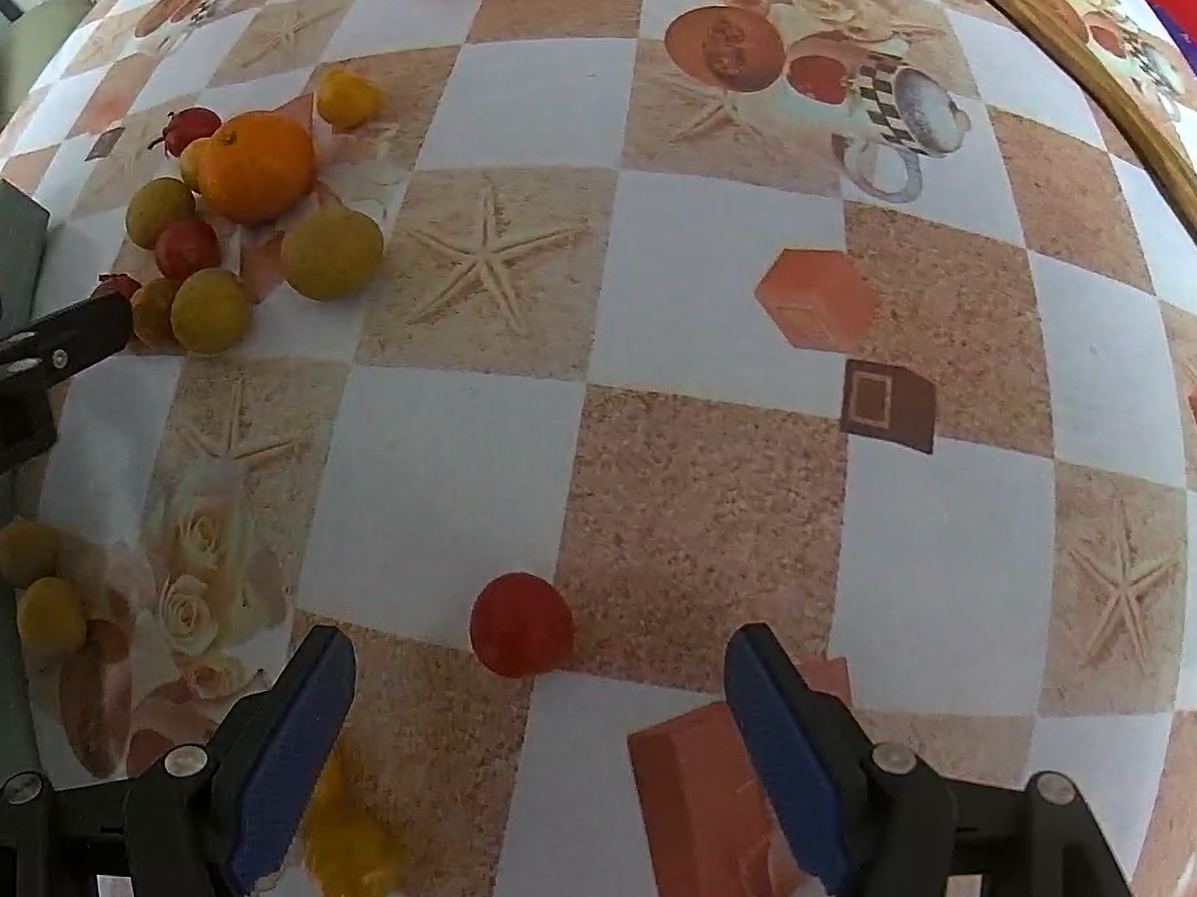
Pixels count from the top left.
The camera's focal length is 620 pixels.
how wide is the red cherry tomato seen at <522, 626>, more than 0.4in? Write 1 for yes and 0 for no.
=> 1
